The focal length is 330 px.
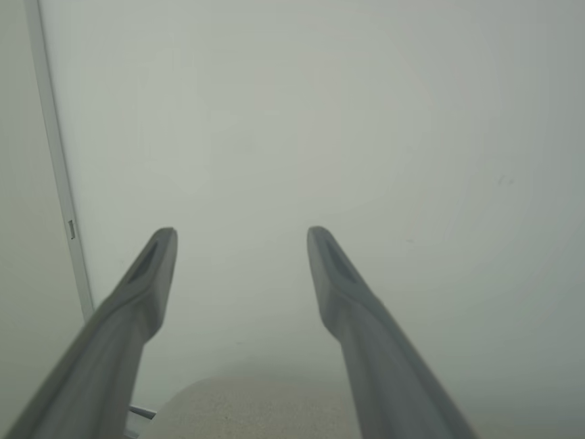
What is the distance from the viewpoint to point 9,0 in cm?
46.4

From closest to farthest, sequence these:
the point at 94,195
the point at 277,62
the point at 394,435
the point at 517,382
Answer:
the point at 394,435, the point at 277,62, the point at 517,382, the point at 94,195

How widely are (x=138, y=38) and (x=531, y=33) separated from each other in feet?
1.779

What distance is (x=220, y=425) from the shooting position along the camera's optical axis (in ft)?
1.207

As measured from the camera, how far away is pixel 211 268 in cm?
58.4

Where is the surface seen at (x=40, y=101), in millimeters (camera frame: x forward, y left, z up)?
(532, 451, 213)

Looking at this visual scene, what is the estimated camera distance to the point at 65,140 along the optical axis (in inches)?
22.93

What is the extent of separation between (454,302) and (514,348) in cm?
10.6

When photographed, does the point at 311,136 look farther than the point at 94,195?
No

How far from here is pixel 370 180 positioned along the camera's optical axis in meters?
0.486

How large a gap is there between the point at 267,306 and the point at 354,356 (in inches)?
20.61

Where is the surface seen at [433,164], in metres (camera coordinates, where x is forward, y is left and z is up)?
(0.463, -0.186, 0.073)

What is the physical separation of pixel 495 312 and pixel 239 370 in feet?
1.442

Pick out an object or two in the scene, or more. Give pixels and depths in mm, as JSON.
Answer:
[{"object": "pale wall", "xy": [362, 116], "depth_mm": 466}]

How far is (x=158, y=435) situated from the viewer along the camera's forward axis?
35.9cm

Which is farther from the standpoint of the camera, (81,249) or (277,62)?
(81,249)

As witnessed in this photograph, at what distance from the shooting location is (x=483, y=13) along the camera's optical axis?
0.406 m

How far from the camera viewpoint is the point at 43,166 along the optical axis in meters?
0.541
